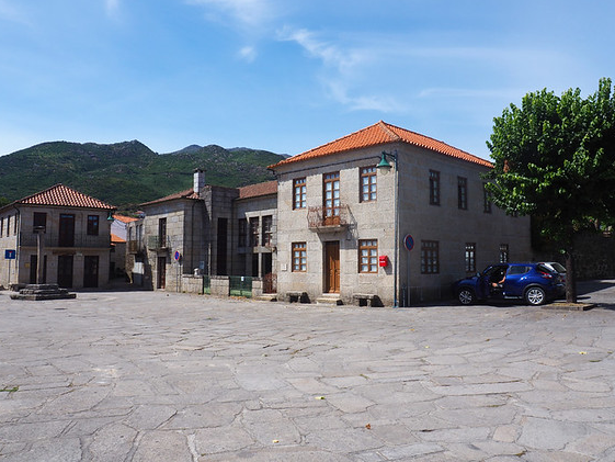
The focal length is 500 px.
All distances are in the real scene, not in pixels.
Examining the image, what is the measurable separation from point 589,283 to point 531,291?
1211cm

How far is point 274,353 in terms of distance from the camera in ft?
27.9

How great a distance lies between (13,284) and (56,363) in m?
30.5

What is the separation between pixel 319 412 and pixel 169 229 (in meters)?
30.3

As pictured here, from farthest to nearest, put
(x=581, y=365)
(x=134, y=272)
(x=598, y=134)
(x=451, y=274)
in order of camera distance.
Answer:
1. (x=134, y=272)
2. (x=451, y=274)
3. (x=598, y=134)
4. (x=581, y=365)

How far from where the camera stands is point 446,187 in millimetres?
21557

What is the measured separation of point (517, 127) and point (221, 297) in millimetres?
16461

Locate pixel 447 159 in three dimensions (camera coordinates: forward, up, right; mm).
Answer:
(21651, 3111, 6128)

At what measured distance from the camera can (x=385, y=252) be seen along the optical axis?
62.8 ft

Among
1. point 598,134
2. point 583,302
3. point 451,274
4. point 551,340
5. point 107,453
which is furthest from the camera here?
point 451,274

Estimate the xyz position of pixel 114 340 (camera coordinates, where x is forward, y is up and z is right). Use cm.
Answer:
(1016, -224, -394)

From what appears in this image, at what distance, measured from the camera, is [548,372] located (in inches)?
267

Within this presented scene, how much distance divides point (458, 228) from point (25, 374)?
1866 centimetres

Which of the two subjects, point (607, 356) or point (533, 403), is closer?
point (533, 403)

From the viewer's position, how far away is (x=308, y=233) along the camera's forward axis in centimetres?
2203

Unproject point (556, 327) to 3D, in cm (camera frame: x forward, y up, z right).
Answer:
(1125, -219, 565)

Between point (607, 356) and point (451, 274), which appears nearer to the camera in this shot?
point (607, 356)

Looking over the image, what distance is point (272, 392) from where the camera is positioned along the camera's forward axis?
5908 millimetres

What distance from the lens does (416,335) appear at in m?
10.6

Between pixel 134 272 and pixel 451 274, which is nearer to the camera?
pixel 451 274

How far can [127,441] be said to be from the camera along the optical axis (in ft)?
13.9

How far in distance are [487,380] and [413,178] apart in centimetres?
1414

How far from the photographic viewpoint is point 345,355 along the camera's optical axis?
330 inches
